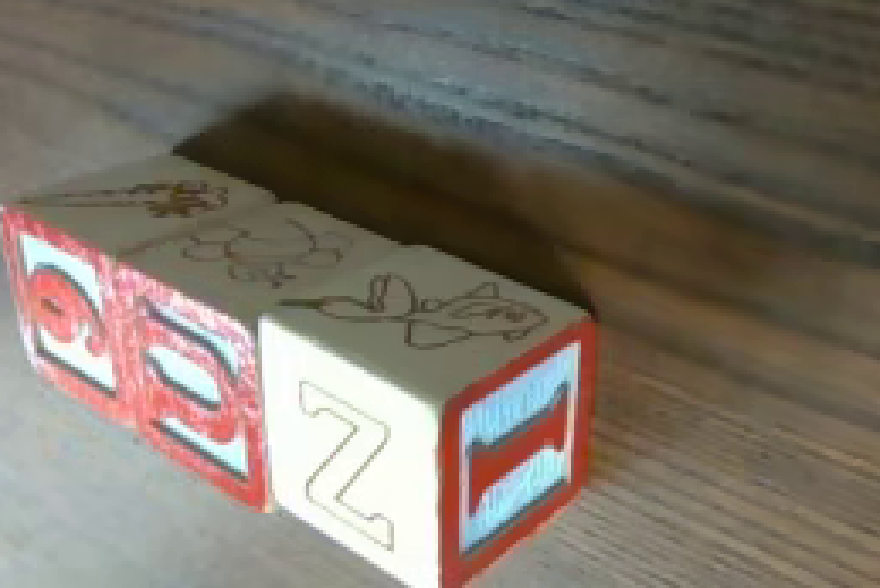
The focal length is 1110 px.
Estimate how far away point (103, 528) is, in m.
0.257
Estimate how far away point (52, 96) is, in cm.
20.5
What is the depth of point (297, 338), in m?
0.132
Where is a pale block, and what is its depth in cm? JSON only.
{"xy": [426, 358], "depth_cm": 12.8}
